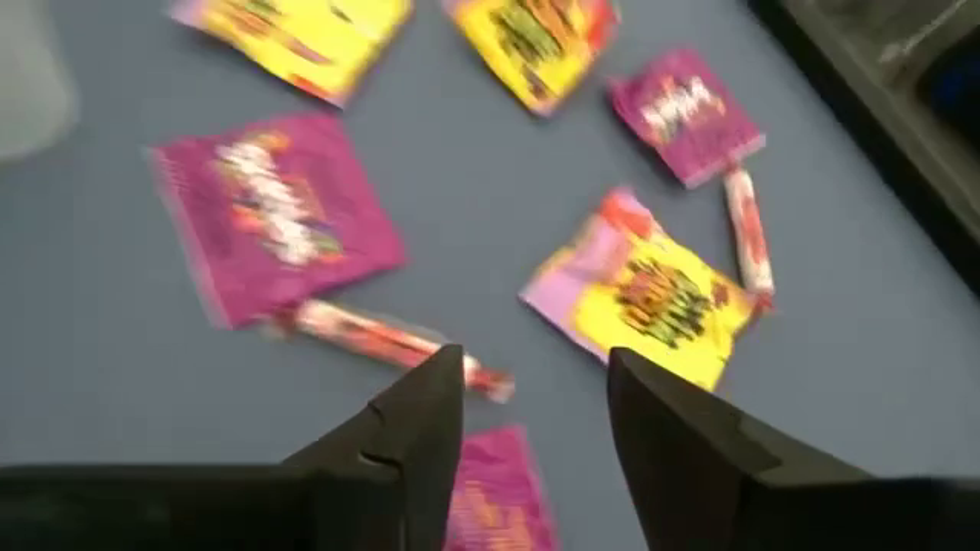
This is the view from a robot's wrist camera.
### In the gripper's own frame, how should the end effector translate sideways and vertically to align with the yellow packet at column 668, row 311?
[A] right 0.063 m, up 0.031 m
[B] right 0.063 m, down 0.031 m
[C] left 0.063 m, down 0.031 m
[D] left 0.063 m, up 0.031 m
B

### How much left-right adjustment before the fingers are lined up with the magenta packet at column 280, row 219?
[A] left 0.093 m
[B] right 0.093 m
A

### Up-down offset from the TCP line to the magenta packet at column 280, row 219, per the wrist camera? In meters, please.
up 0.010 m

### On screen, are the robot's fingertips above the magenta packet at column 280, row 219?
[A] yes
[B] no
B

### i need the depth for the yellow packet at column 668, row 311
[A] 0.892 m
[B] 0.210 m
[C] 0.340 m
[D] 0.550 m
B

